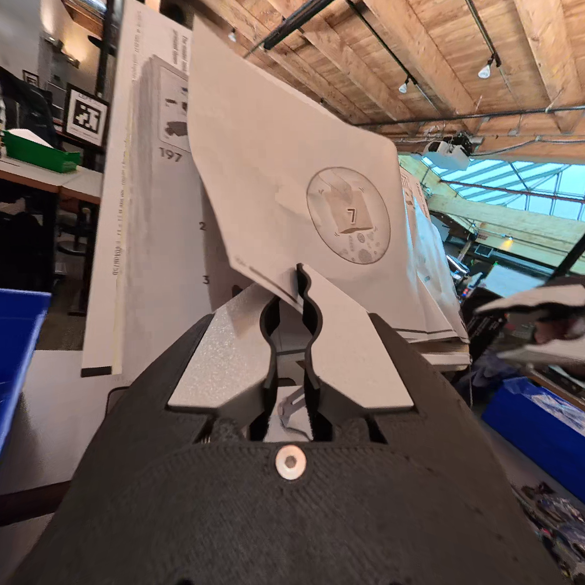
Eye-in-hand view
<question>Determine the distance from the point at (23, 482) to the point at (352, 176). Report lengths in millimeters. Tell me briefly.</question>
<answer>roughly 345 millimetres</answer>
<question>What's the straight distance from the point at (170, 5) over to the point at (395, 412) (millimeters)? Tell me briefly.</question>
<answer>~6664 millimetres</answer>
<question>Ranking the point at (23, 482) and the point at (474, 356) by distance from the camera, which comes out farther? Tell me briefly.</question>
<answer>It would be the point at (474, 356).</answer>
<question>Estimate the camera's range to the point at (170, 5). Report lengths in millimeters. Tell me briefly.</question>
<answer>Approximately 4128 millimetres.</answer>
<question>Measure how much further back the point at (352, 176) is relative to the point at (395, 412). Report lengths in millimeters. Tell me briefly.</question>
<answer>Looks like 137 millimetres.</answer>
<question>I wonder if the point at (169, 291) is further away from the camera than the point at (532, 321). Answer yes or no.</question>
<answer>no</answer>
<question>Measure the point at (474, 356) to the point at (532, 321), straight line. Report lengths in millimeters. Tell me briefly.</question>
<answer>It's about 204 millimetres.</answer>
